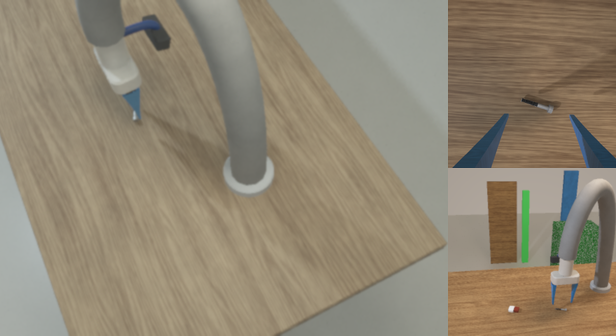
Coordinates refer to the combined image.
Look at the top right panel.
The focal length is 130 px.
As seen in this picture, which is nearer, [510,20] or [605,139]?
[510,20]

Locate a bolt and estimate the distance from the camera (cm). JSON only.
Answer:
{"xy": [540, 105], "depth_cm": 17.5}

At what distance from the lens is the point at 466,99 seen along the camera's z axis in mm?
187

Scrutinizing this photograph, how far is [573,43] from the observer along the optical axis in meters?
0.162

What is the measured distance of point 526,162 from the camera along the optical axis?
0.209 metres

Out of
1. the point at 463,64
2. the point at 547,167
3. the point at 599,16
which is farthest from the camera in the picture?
the point at 547,167

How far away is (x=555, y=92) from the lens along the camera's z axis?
179 mm

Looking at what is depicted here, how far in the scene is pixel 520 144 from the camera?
0.661 feet

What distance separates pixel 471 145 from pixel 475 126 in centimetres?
3.5

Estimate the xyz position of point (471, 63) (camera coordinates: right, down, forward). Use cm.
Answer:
(-7.7, -2.6, 17.5)

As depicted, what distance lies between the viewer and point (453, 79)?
0.181 m

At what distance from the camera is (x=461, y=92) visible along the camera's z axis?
0.185m

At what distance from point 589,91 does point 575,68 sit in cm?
3.6

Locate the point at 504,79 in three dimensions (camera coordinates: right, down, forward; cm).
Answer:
(-3.6, -0.6, 17.8)

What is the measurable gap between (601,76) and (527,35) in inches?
4.25

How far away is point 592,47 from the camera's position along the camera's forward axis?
0.162 m

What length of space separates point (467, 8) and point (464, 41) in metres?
0.037

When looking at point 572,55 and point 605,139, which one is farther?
point 605,139
